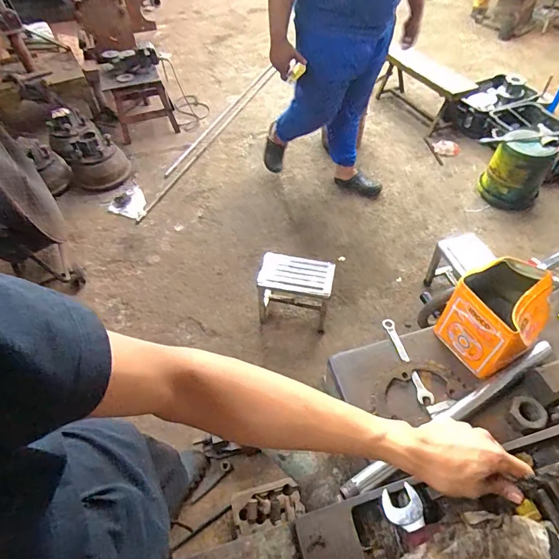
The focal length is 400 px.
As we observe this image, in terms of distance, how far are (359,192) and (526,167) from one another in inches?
32.89

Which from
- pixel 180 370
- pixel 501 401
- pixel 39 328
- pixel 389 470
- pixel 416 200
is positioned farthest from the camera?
pixel 416 200

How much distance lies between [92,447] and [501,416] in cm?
57.0

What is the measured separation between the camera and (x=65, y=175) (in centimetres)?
217.1

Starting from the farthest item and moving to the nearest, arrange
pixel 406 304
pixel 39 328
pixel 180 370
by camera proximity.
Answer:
1. pixel 406 304
2. pixel 180 370
3. pixel 39 328

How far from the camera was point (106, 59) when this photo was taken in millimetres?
2255

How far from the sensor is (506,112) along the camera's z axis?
7.826 ft

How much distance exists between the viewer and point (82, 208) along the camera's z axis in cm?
206.6

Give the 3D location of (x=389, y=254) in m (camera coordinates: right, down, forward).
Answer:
(0.547, -0.123, 1.975)

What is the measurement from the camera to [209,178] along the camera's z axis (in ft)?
7.552

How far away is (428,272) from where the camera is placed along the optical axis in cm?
178.2

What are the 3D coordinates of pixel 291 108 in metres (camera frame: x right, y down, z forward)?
(0.064, -0.873, 2.020)

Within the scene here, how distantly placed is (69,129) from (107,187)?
1.215ft

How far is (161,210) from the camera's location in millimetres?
2079

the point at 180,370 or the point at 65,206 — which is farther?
the point at 65,206

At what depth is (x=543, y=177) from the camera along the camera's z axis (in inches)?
80.05

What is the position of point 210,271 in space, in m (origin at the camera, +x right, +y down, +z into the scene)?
(-0.341, -0.039, 1.967)

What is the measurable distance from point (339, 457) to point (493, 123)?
2402 millimetres

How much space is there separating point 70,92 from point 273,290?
188.0cm

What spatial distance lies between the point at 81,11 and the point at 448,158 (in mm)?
2313

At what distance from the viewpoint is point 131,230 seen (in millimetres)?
2028

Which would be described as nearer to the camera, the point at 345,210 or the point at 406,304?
the point at 406,304
